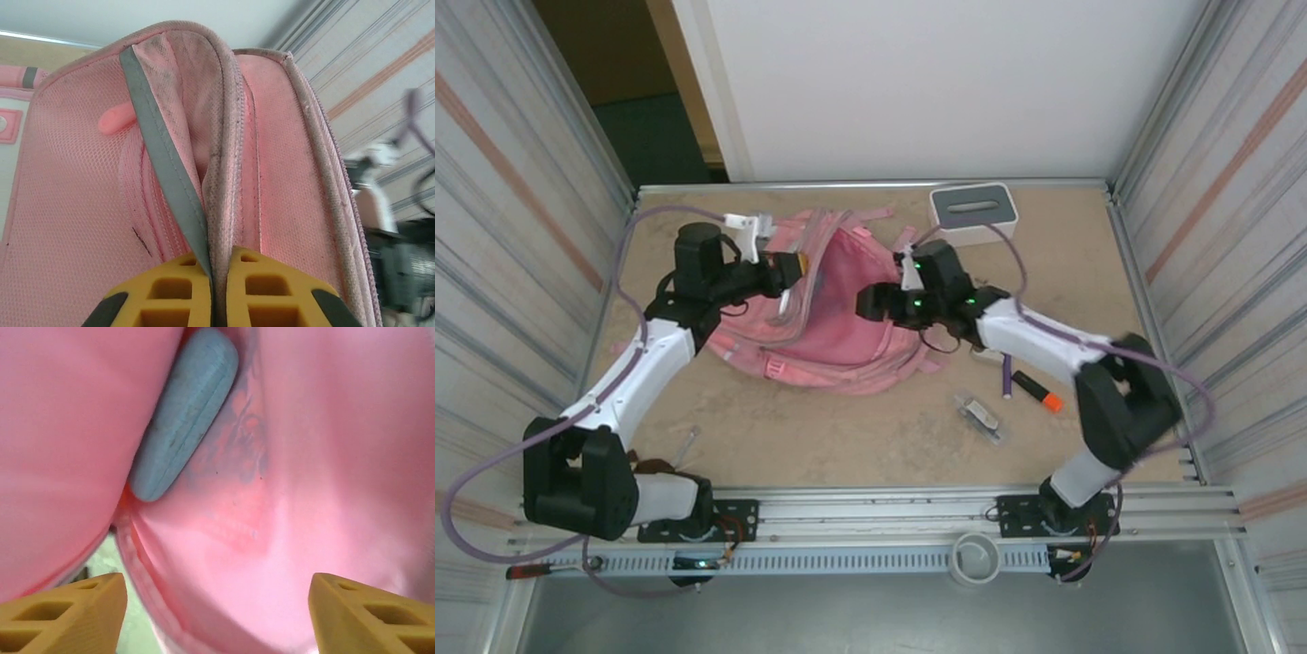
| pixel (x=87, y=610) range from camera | 69 mm. |
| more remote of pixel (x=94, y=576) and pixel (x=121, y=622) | Pixel (x=94, y=576). |
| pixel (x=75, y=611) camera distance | 66 mm. |
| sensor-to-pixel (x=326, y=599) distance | 82 mm. |
